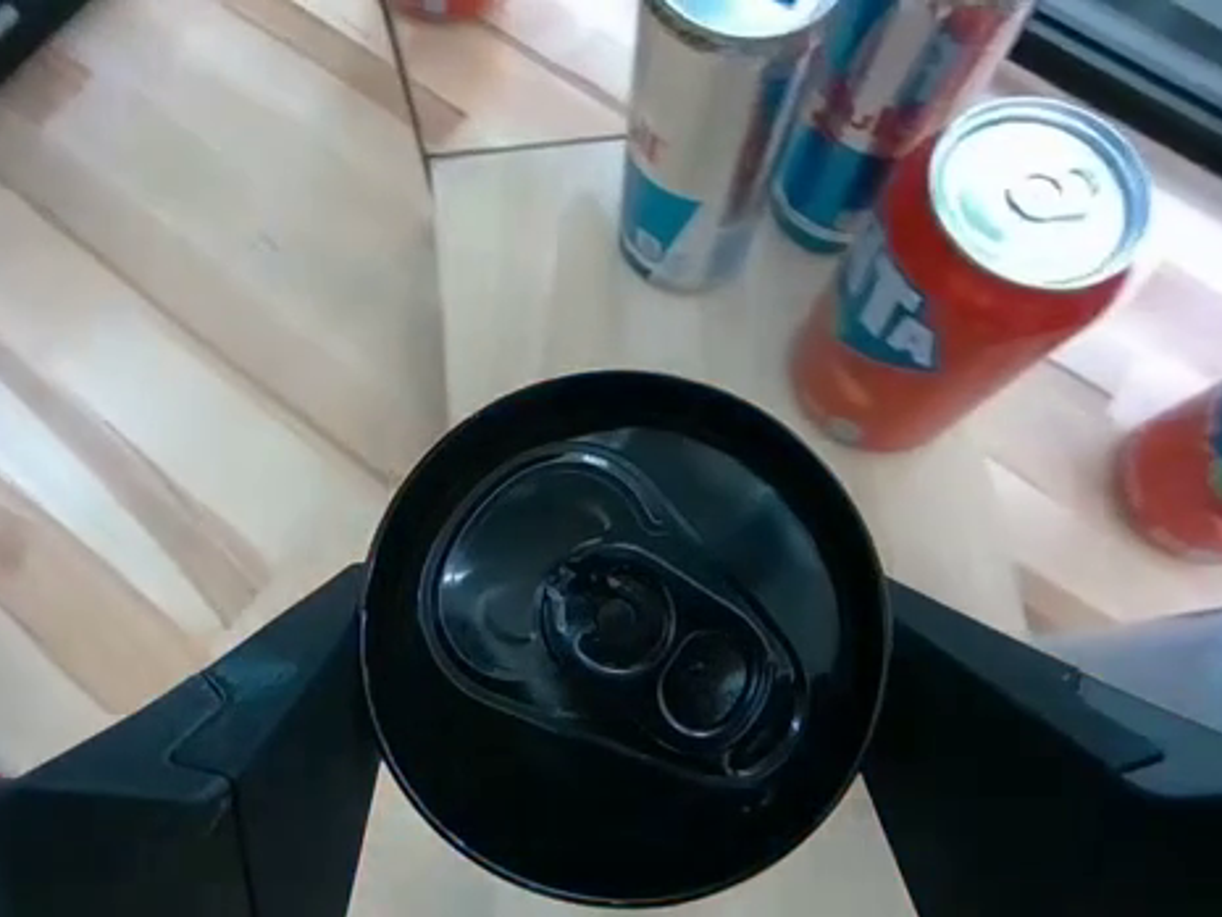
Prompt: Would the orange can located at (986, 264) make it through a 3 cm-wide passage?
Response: Nope

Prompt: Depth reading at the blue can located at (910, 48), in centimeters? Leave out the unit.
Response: 23.8

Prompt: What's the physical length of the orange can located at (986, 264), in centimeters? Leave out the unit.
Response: 12.6

